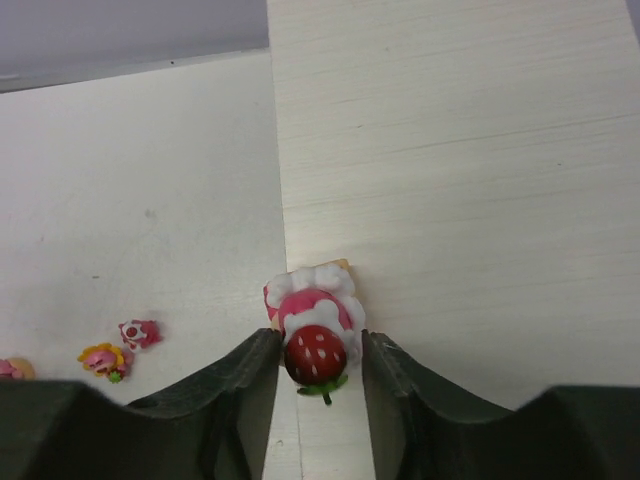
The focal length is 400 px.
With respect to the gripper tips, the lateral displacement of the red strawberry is 0.2 centimetres to the right.
